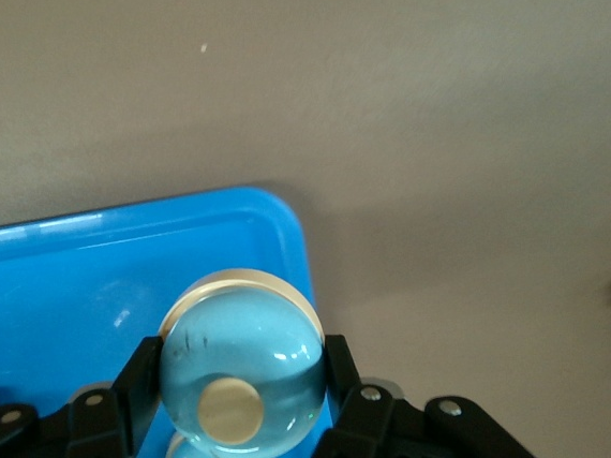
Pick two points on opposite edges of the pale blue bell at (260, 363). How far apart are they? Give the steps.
True span: about 5.6 cm
Opposite edges: (160, 363), (324, 363)
Span in pixels = 324 - 160 = 164 px
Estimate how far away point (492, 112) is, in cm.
27.3
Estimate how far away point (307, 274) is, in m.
0.253
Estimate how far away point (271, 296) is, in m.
0.145
